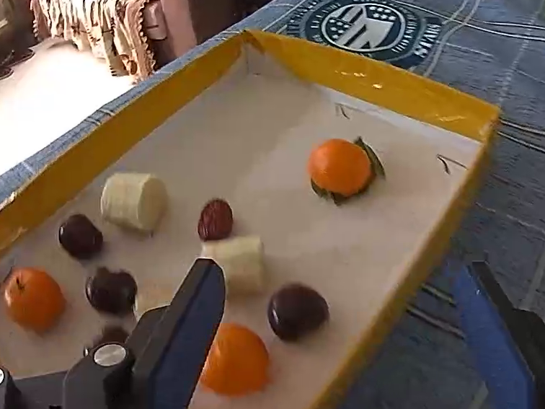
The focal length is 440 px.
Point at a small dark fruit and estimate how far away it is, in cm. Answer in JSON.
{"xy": [299, 309], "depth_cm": 20.2}
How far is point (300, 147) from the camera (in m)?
0.315
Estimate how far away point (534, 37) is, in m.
0.404
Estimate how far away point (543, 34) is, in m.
0.403
